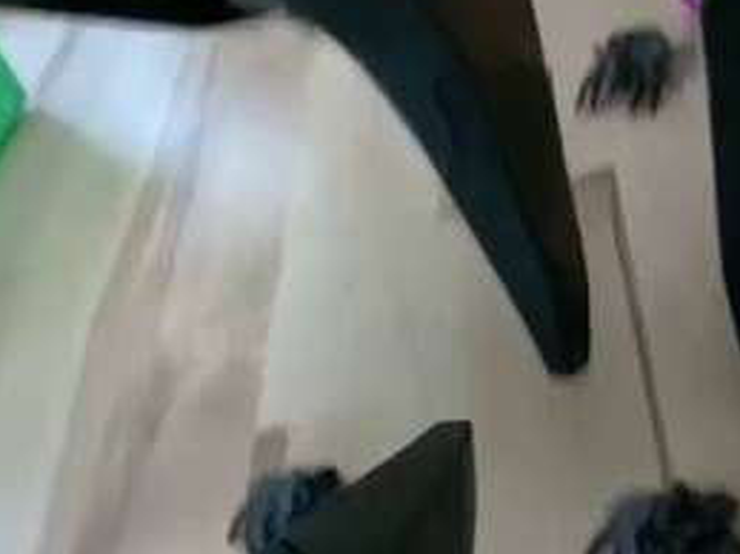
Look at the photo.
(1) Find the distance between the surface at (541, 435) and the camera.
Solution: about 16.6 cm
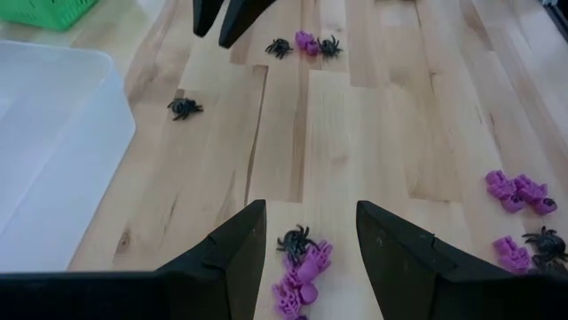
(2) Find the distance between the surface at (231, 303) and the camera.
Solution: about 6.2 cm
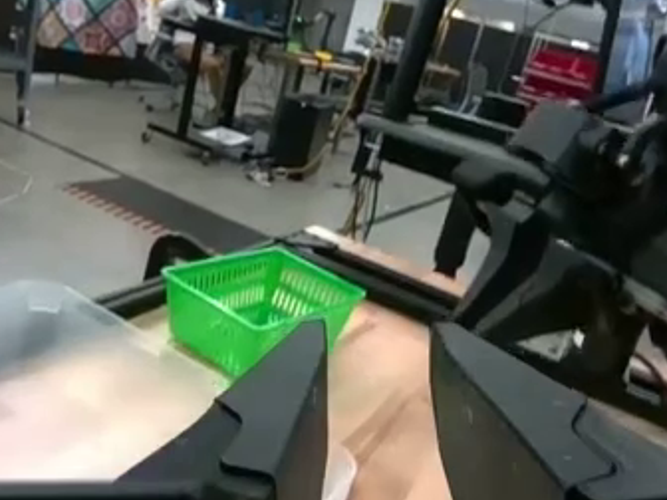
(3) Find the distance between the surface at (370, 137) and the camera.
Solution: about 111.8 cm
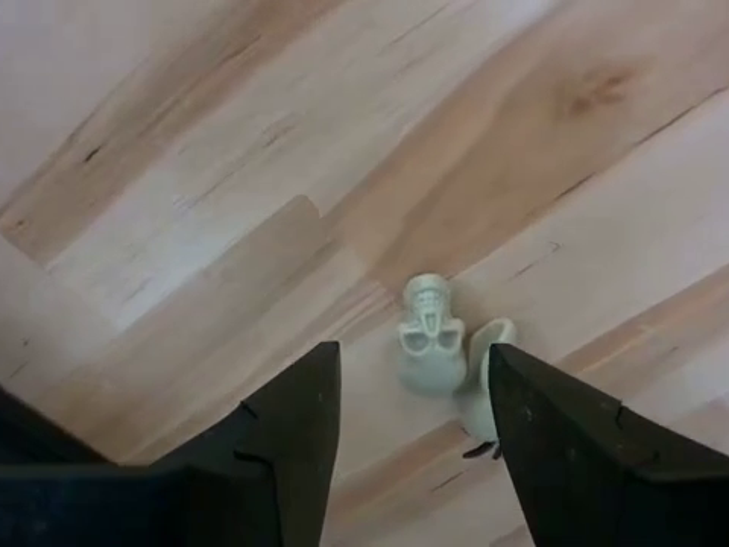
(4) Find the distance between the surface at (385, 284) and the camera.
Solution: about 13.5 cm
